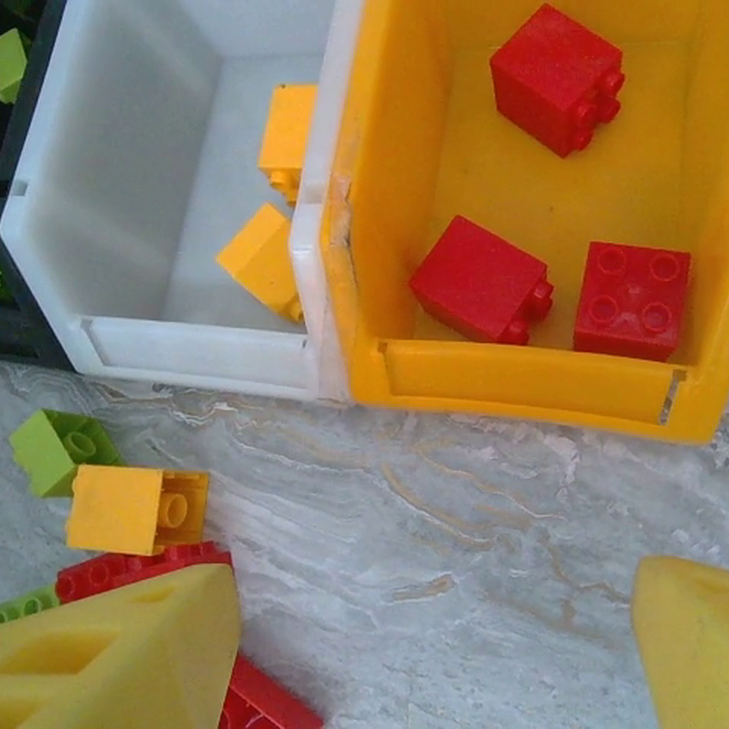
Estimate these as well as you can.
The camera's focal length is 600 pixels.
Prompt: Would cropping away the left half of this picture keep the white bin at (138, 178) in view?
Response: no

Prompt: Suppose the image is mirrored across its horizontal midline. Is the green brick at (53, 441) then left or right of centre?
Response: left

